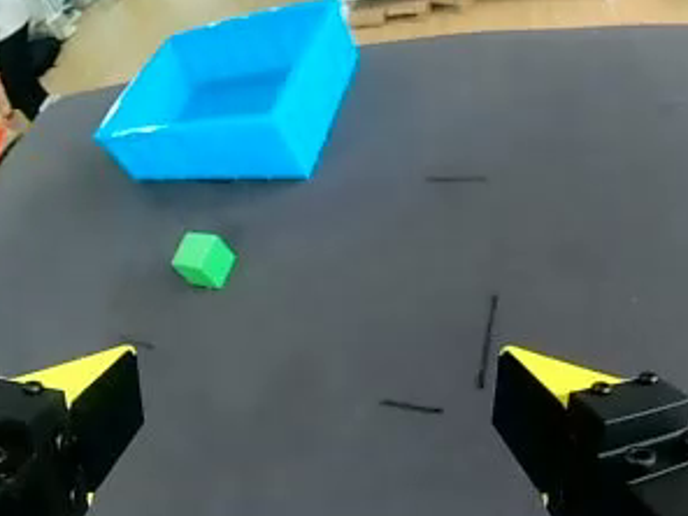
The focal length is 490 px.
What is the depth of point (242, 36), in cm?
49.8
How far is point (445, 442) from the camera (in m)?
0.231
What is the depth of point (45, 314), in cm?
41.7
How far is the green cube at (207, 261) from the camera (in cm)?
37.6
